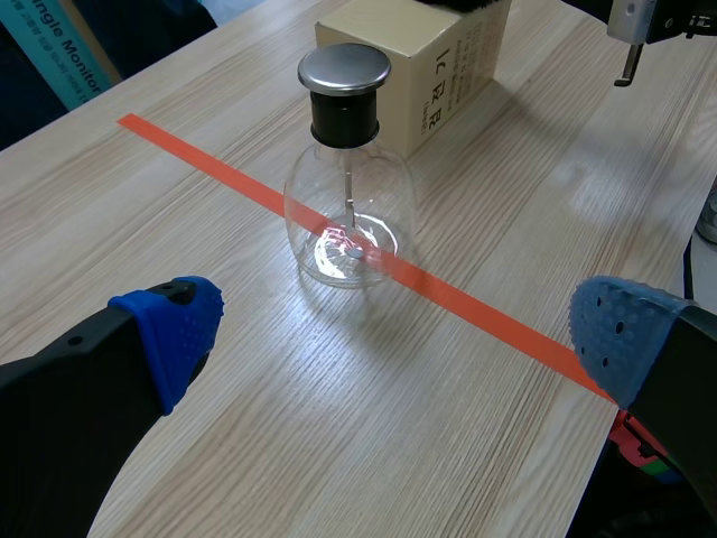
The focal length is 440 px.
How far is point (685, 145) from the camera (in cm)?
40.2
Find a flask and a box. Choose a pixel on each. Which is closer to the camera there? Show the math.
Flask: pixel (350, 206), depth: about 27.7 cm
Box: pixel (441, 50), depth: about 35.7 cm
Depths: 27.7 < 35.7
Closer: flask
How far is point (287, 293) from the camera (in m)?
0.331
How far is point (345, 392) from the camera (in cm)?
28.6
